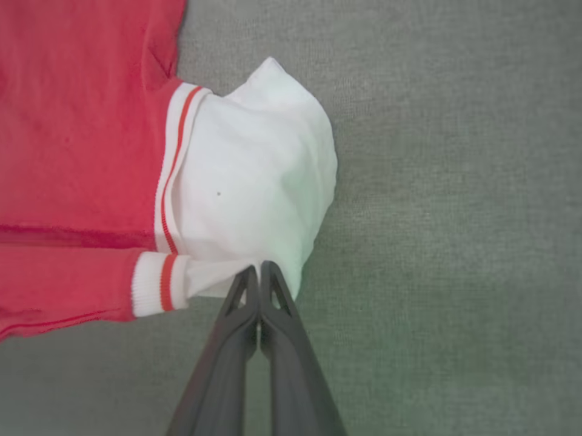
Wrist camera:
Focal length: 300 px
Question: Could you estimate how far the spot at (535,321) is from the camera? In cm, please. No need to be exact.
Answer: 13 cm

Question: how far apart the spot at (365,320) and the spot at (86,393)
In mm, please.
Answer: 168 mm

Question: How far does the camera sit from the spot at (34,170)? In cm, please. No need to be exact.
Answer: 18 cm

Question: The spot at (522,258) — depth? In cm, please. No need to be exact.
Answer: 14 cm

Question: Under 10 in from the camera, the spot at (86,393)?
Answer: Yes

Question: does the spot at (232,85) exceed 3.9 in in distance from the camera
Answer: Yes

